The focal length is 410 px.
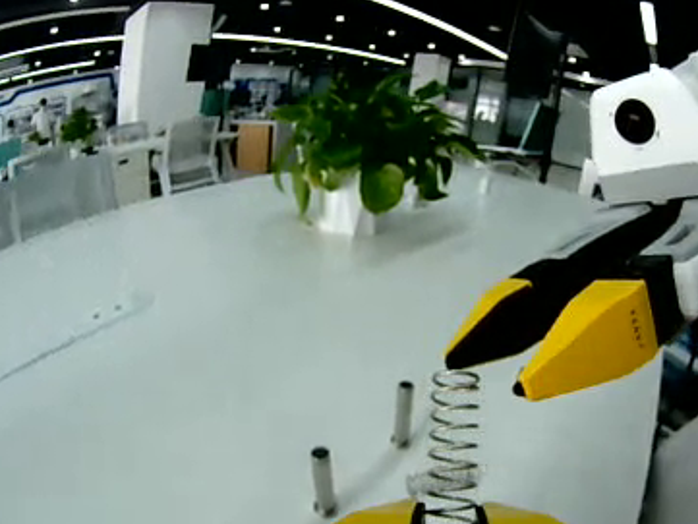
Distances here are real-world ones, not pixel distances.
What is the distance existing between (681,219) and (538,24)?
1.852m

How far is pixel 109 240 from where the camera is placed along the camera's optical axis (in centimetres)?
73.9

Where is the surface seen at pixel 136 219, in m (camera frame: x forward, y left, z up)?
(0.869, 0.502, 0.116)

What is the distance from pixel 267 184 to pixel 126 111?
5153mm

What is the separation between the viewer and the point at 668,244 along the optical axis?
118 mm

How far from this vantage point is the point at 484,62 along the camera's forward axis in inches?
215.16

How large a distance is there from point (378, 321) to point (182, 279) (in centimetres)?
30.2

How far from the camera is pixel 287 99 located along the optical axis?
6.099m

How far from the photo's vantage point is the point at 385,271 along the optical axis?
2.019 ft

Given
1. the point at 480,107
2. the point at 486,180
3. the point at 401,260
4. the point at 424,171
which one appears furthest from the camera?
the point at 480,107

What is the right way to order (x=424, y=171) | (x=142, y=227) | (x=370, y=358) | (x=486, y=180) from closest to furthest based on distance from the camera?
(x=370, y=358)
(x=424, y=171)
(x=142, y=227)
(x=486, y=180)

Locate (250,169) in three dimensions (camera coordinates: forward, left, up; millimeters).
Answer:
(4795, 1213, 1130)

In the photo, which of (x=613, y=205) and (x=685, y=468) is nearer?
(x=613, y=205)

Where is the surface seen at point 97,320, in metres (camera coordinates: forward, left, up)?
(0.460, 0.333, -0.057)

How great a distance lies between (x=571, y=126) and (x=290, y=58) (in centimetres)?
427.8

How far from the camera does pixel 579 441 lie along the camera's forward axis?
0.287m

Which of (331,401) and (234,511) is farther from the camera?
(331,401)

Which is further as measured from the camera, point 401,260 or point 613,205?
point 401,260

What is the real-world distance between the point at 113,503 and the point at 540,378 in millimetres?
297

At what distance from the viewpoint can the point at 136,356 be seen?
0.394 meters

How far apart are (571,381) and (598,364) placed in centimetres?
1.1

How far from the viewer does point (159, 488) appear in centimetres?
24.5

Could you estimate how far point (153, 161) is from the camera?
9.507 ft
